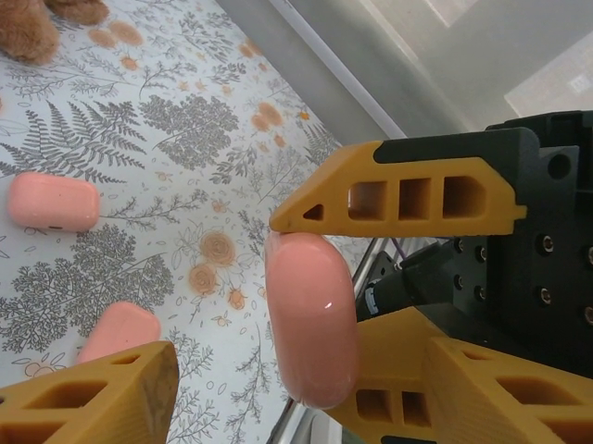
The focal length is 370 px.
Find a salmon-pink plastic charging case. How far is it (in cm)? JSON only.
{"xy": [44, 201], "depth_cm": 26.7}
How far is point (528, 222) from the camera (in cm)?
10.8
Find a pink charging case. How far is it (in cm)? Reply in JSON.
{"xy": [309, 289], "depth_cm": 8.2}
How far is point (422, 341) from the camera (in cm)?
12.6
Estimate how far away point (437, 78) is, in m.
0.667
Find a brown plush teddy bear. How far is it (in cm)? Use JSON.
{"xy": [30, 37], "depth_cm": 32.4}
